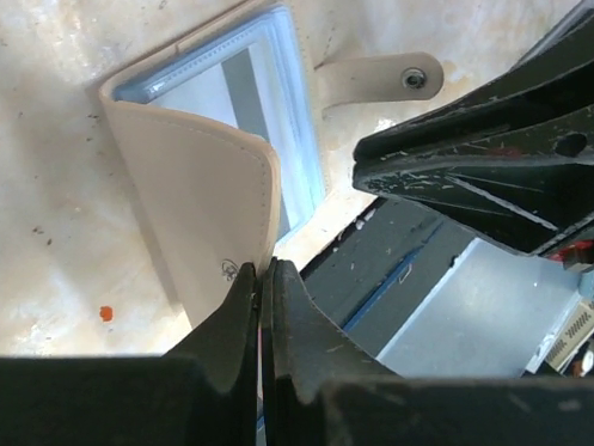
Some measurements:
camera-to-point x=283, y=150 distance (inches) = 8.4
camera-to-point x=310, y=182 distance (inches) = 9.3
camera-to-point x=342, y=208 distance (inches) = 11.0
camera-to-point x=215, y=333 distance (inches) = 3.7
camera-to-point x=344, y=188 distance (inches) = 10.8
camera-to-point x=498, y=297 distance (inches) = 21.0
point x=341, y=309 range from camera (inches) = 12.3
